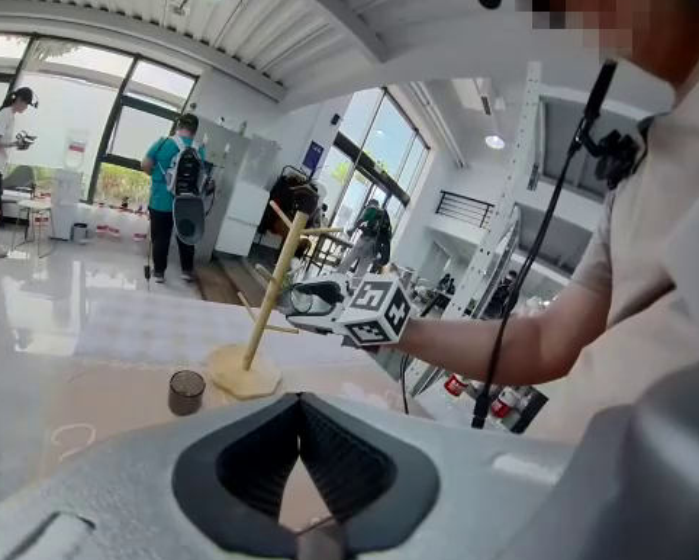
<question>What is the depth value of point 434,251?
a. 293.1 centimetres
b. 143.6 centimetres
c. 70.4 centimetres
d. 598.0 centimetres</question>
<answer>d</answer>
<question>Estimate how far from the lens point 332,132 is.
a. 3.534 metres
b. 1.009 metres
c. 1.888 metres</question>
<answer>a</answer>
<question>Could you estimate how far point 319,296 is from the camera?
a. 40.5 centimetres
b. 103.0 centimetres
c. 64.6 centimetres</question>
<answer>a</answer>
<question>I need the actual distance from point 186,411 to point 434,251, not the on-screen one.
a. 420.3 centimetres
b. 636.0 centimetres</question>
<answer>b</answer>
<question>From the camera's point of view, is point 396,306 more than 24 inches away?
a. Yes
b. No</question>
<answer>b</answer>
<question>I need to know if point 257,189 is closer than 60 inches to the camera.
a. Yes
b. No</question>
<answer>b</answer>
